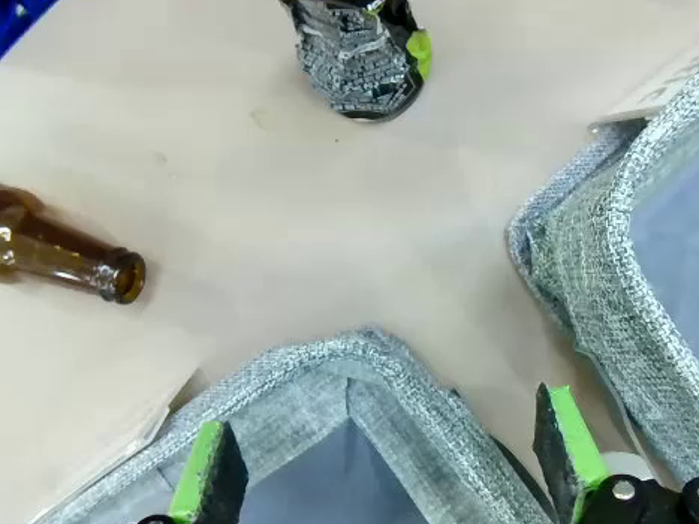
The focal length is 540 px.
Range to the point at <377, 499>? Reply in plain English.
The point at <377, 499> lies at roughly 23.4 cm from the camera.

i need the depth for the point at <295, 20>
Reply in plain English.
From where the picture was taken, the point at <295, 20> is about 18.3 cm away.

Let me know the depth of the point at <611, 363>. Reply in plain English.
From where the picture was taken, the point at <611, 363> is about 16.4 cm away.

